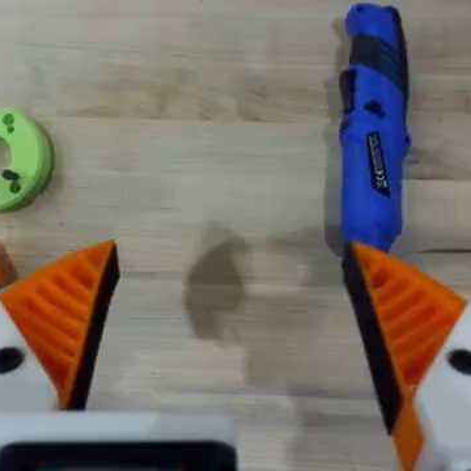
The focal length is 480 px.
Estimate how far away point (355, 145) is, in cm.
36.8
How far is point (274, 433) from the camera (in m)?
0.391
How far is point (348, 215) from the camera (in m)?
0.365
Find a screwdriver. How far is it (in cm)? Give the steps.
Position in the image: (373, 124)
Opposite edges: (340, 126), (407, 126)
Apparent size = 407 - 340 = 67 px
Actual size ~ 5.1 cm
Depth = focal length * actual size / apparent size = 480 * 5.1 / 67 = 36.5 cm
